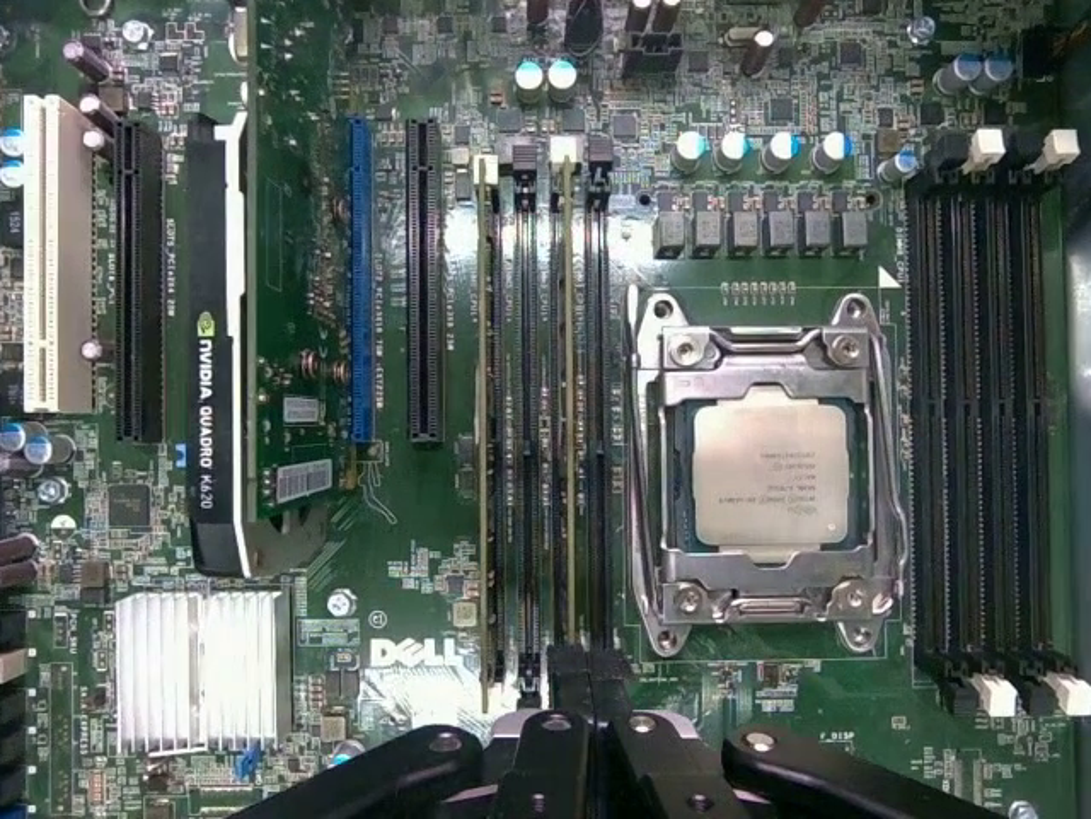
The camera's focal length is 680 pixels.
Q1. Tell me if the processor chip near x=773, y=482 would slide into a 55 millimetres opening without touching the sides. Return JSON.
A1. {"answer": true}

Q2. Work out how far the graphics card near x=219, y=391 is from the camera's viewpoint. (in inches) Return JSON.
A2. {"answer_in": 4.9}

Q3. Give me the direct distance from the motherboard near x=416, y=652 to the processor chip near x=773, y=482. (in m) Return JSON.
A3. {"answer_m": 0.112}

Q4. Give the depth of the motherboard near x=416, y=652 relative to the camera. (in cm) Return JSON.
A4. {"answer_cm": 19.3}

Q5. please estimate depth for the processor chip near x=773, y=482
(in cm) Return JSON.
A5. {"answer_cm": 18.7}

